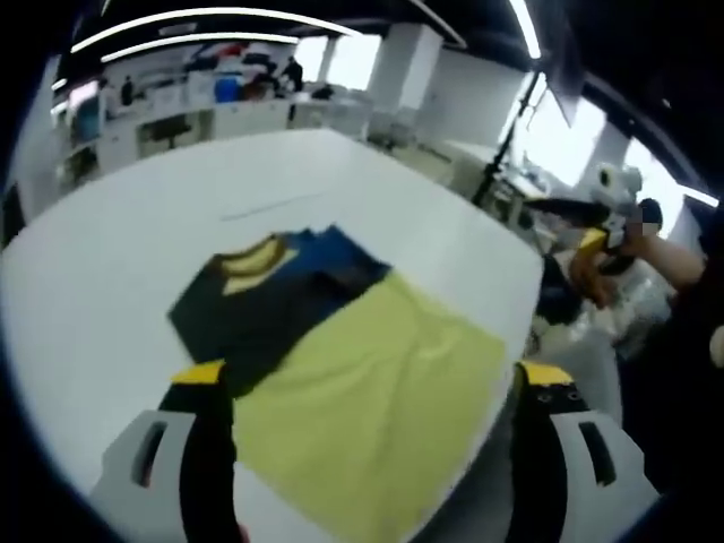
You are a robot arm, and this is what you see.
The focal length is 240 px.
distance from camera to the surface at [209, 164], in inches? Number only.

22.2

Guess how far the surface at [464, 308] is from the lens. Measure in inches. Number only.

15.9

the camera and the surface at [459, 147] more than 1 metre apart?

yes

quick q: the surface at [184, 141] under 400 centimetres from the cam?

yes

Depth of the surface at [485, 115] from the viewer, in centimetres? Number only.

367.0

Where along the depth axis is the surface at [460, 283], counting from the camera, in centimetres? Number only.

45.2

